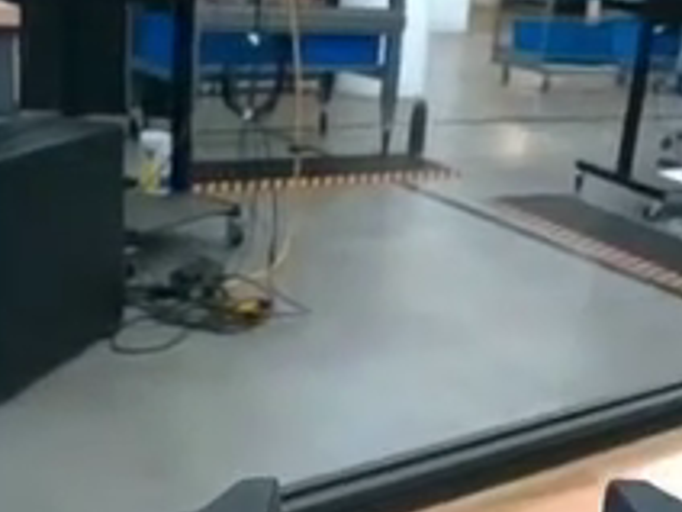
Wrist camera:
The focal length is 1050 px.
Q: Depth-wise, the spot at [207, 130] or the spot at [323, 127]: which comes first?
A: spot at [207, 130]
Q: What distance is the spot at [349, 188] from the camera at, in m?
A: 4.56
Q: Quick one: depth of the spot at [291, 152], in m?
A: 4.61
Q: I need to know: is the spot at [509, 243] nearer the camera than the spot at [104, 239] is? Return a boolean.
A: False
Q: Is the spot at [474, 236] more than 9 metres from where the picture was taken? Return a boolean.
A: False
